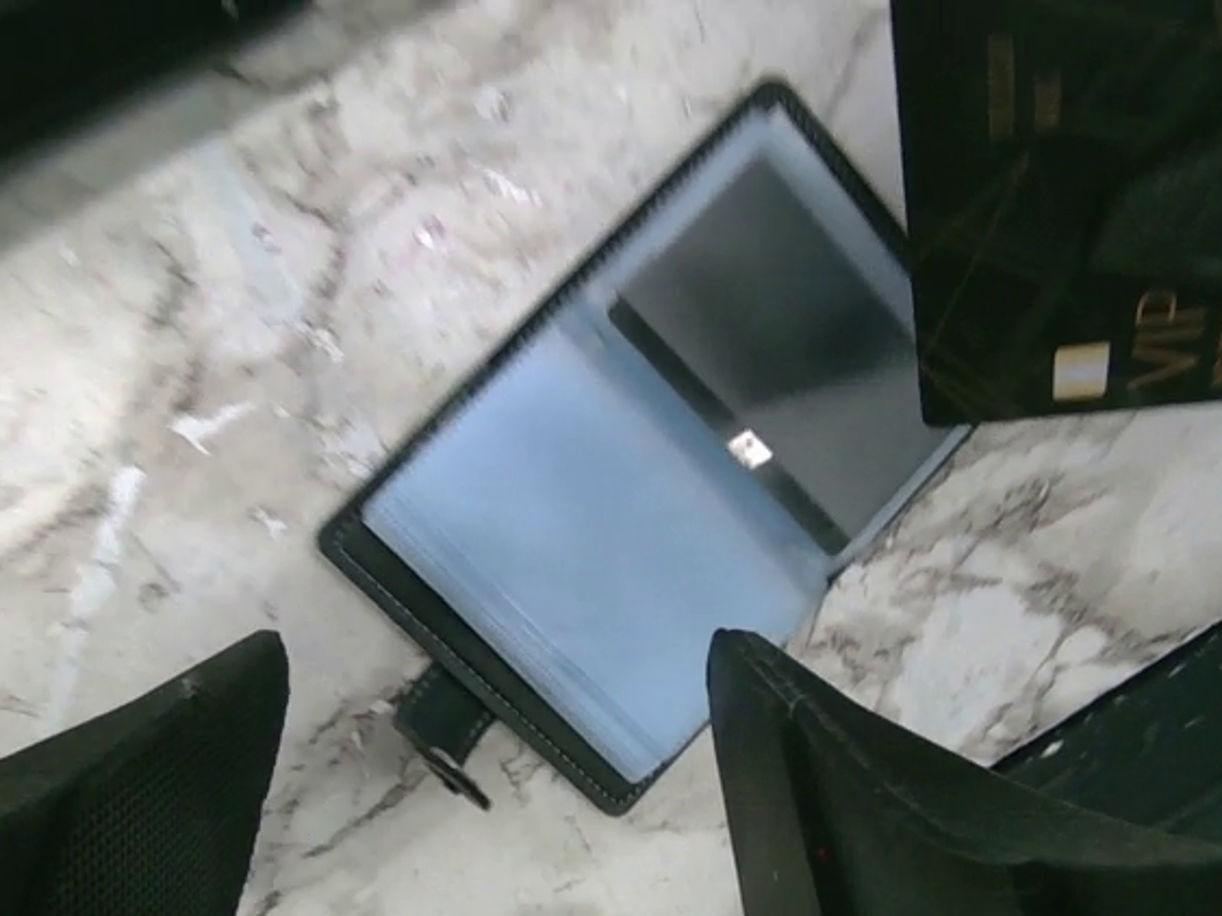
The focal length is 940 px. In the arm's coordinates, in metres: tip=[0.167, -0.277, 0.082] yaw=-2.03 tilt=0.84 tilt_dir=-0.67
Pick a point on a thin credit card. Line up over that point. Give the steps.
Thin credit card: at (1060, 92)
Going straight down, the gripper lands at: (434, 591)
Offset right in the picture ≈ 0.080 m
Offset up in the picture ≈ 0.085 m
Picture right, in the arm's axes = (cos(yaw), sin(yaw)) = (cos(-2.03), sin(-2.03)) = (-0.443, -0.896)
Picture up, in the arm's axes = (-sin(yaw), cos(yaw)) = (0.896, -0.443)
Move = offset right · picture right + offset up · picture up = 0.080 · (-0.443, -0.896) + 0.085 · (0.896, -0.443) = (0.041, -0.109) m
Goal = tip + move = (0.167, -0.277) + (0.041, -0.109) = (0.208, -0.386) m
Length of the move = √(0.041² + (-0.109)²) = 0.116 m
Lined up to begin with (within 0.02 m)? 0.116 ≥ 0.02, so no
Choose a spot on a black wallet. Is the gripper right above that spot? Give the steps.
Black wallet: at (728, 315)
Going straight down, the gripper lands at: (434, 591)
Offset right in the picture ≈ 0.068 m
Offset up in the picture ≈ 0.065 m
Picture right, in the arm's axes = (cos(yaw), sin(yaw)) = (cos(-2.03), sin(-2.03)) = (-0.443, -0.896)
Picture up, in the arm's axes = (-sin(yaw), cos(yaw)) = (0.896, -0.443)
Move = offset right · picture right + offset up · picture up = 0.068 · (-0.443, -0.896) + 0.065 · (0.896, -0.443) = (0.028, -0.090) m
Goal = tip + move = (0.167, -0.277) + (0.028, -0.090) = (0.195, -0.367) m
Length of the move = √(0.028² + (-0.090)²) = 0.094 m
Lined up (within 0.02 m)? 0.094 ≥ 0.02, so no
